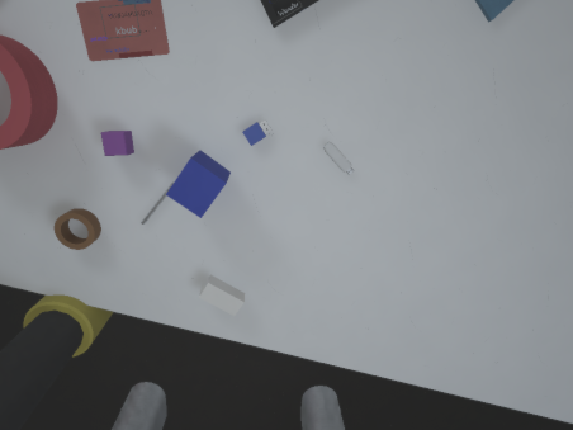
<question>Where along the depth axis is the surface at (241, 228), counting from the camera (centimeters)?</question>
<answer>44.0cm</answer>
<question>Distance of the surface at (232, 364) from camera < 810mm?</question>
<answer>no</answer>
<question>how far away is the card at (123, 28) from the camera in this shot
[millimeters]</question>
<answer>364mm</answer>
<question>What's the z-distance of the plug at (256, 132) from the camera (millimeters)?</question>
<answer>397mm</answer>
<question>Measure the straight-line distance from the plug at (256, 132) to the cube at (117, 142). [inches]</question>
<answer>6.0in</answer>
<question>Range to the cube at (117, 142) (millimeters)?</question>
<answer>374mm</answer>
